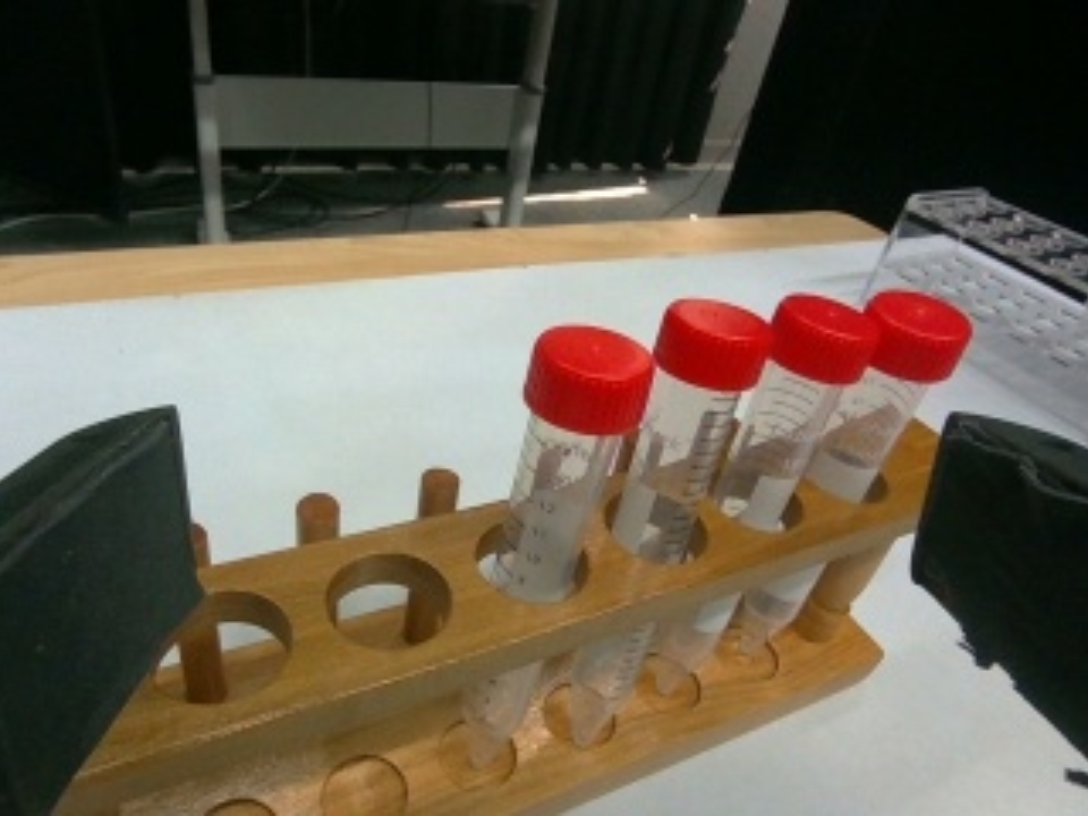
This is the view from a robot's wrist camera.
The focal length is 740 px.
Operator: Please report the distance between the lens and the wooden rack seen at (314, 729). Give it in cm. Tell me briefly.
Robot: The wooden rack seen at (314, 729) is at a depth of 12.0 centimetres.
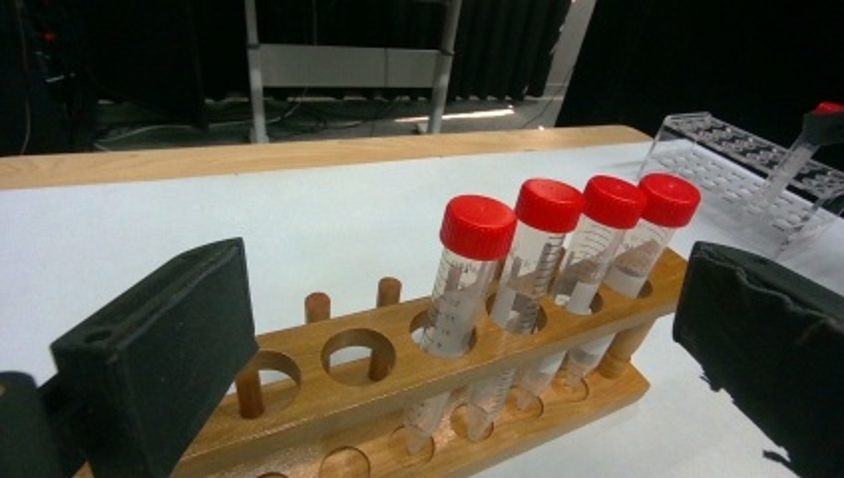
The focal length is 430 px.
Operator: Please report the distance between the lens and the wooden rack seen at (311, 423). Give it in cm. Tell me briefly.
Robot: The wooden rack seen at (311, 423) is at a depth of 11.6 centimetres.
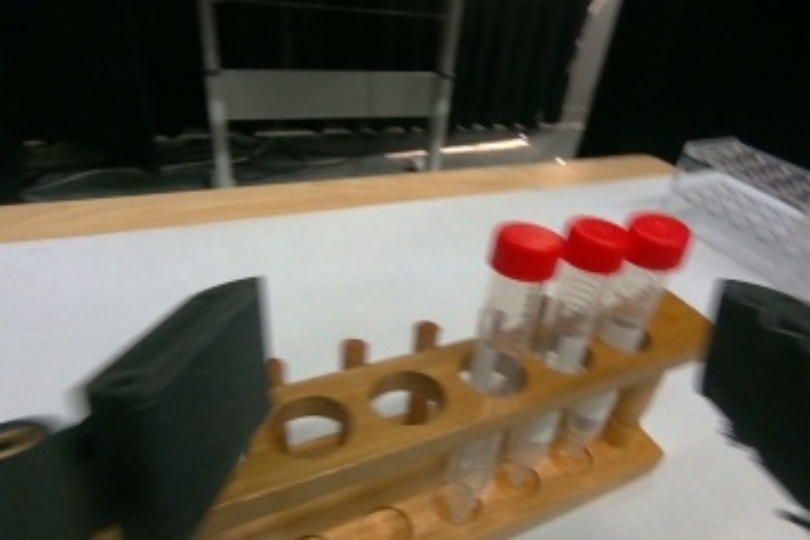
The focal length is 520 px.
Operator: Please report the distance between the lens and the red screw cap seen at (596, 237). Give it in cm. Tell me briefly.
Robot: The red screw cap seen at (596, 237) is at a depth of 15.8 centimetres.
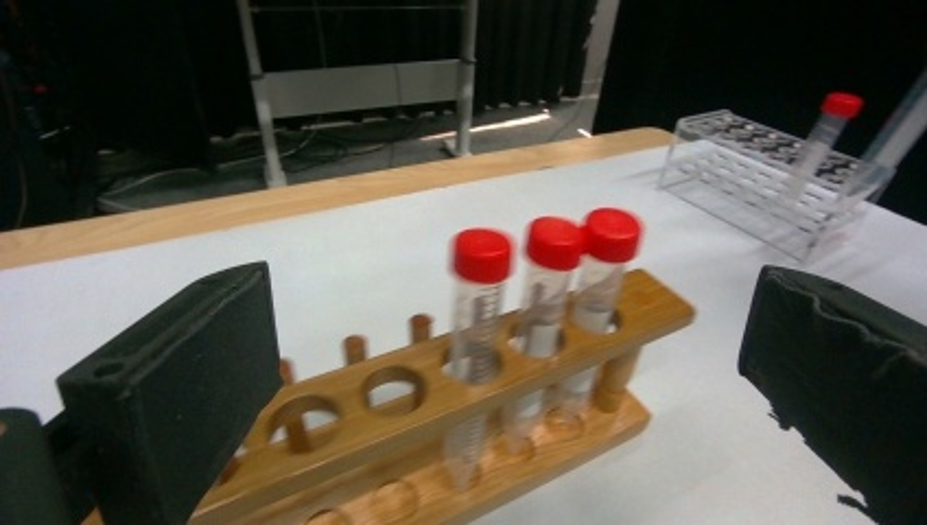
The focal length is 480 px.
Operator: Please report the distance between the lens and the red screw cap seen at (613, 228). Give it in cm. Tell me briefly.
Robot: The red screw cap seen at (613, 228) is at a depth of 16.6 centimetres.
